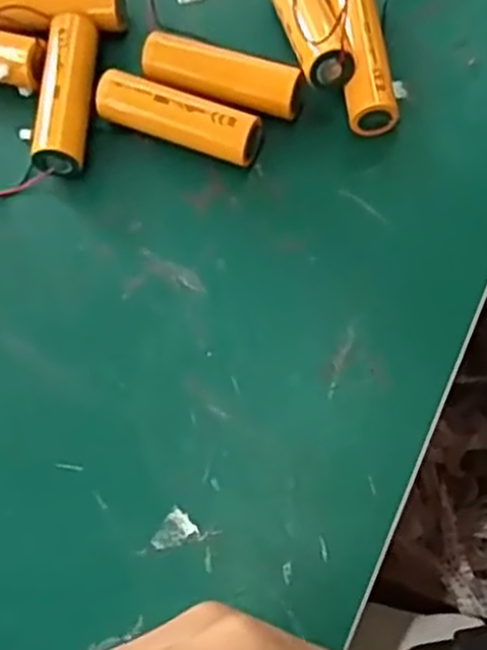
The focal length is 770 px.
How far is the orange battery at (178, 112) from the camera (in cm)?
34.5
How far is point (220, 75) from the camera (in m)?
0.341
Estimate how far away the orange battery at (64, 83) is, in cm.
35.3
